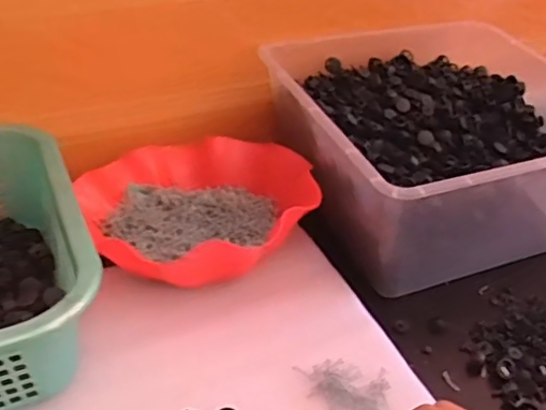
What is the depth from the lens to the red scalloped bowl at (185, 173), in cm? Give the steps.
Edge pixels: (92, 240), (318, 183)
Actual span parallel to the image plane ≈ 22.2 cm
Span in the image = √((318 - 92)² + (240 - 183)²) = 233 px
Focal length ≈ 630 px
Depth = focal length × actual span / span in the image = 630 × 22.2 / 233 = 60.0 cm
